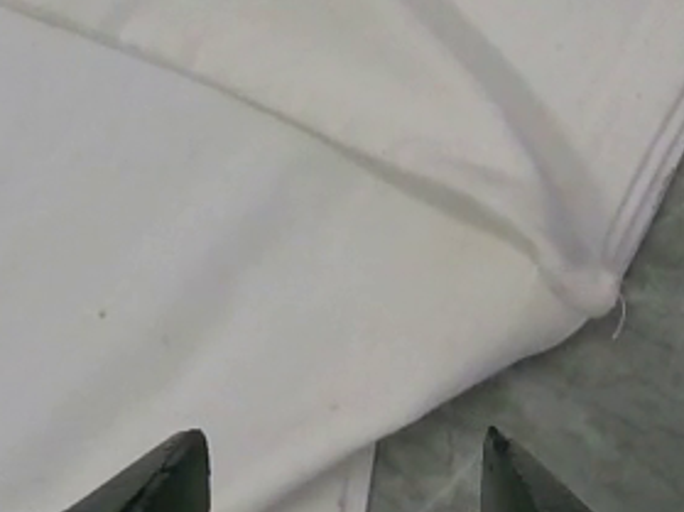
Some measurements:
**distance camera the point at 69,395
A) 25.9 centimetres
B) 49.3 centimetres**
A)

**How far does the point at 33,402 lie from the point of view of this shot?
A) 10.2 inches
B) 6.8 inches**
A)

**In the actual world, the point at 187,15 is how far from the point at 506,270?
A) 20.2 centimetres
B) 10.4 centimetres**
B)

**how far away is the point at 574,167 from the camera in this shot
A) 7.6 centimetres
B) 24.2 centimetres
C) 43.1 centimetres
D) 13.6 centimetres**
B)

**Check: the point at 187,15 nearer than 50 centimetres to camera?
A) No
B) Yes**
B)

